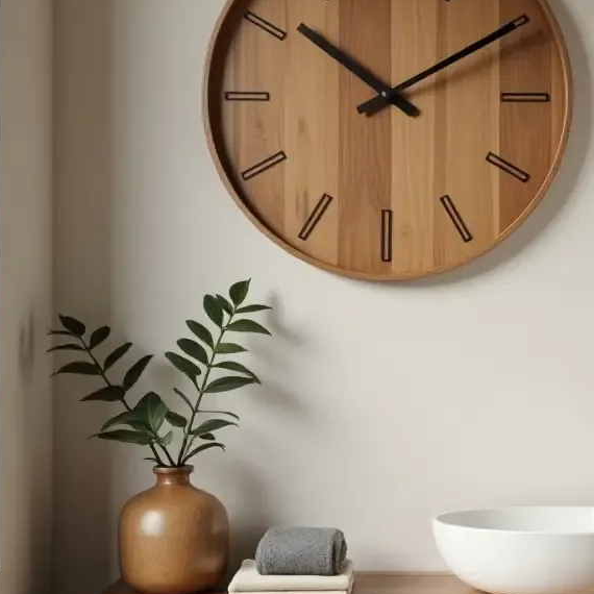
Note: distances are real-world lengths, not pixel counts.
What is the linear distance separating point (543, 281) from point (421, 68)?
19.4 inches

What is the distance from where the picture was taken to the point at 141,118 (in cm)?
278

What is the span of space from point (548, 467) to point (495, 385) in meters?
0.19

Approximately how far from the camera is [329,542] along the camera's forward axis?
2454 mm

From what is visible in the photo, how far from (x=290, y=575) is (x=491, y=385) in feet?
1.93

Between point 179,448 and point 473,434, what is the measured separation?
0.59 metres

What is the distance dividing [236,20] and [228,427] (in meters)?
0.82

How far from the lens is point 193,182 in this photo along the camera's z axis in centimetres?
278

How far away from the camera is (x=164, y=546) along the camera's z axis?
8.22 ft

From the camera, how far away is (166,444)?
108 inches

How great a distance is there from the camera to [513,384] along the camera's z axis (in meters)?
2.73

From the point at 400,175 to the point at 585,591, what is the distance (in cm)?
88

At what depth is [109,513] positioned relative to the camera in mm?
2803

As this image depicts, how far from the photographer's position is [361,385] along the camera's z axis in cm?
276

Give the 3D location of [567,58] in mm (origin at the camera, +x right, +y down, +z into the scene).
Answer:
(537, -473, 2687)

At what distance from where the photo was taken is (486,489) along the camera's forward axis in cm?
274

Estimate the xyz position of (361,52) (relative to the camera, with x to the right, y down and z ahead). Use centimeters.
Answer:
(13, -49, 273)

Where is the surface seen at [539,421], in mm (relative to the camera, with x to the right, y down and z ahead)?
(483, 248, 2725)
